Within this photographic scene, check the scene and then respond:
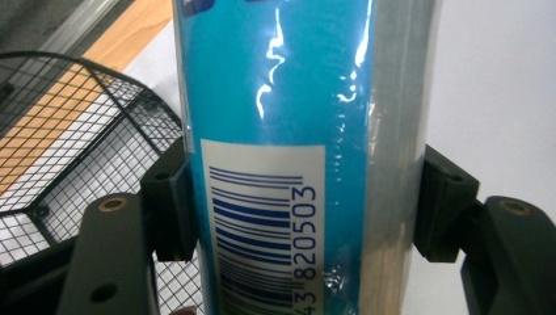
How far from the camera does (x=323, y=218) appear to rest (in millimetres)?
65

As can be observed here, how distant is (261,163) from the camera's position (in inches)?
2.48

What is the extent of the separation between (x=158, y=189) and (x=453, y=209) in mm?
79

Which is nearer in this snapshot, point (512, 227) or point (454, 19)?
point (512, 227)

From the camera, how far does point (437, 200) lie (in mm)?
78

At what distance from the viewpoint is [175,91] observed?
30.0 centimetres

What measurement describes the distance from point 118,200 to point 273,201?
42 mm

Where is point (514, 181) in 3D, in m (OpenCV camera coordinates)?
(0.227, 0.023, 0.270)

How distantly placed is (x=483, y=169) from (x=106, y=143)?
0.390m

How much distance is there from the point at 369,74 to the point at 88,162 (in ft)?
1.137

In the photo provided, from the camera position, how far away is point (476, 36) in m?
0.271

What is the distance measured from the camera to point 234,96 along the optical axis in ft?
0.201

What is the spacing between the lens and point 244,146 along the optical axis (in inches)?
2.49

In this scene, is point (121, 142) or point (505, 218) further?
point (121, 142)

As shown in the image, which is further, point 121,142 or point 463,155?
point 121,142

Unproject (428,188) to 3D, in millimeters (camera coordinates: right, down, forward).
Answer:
(44, 9, 83)

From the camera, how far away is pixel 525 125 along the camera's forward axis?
10.57 inches
